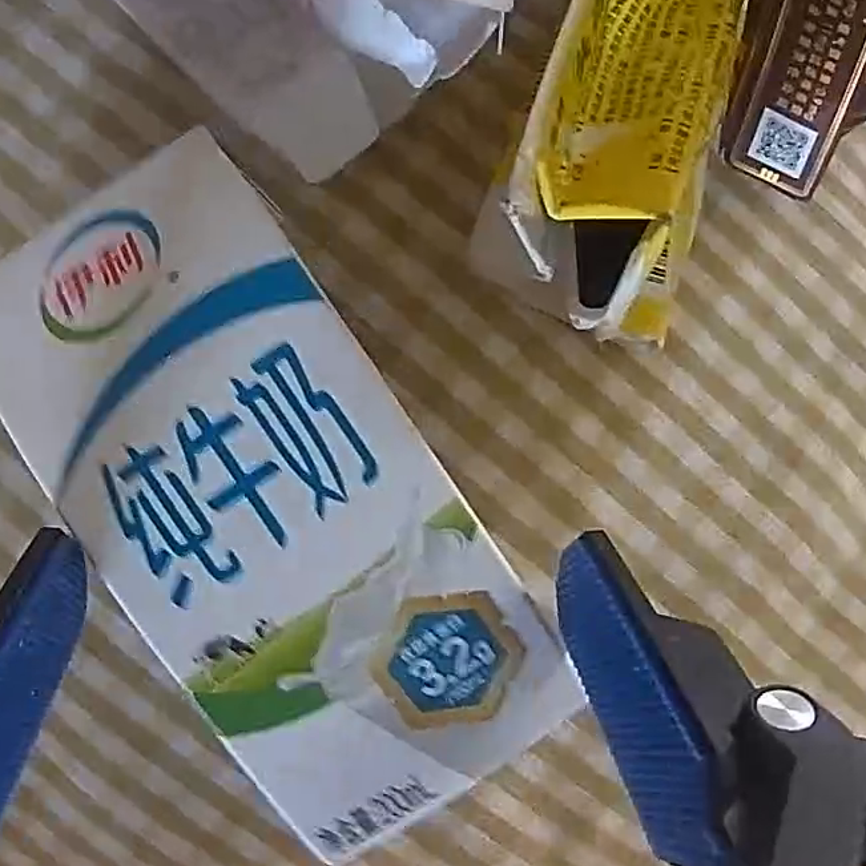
breadth of the white milk carton at (249, 490) (millimetres)	64
the white milk carton at (249, 490) z distance from camera (millimetres)	146
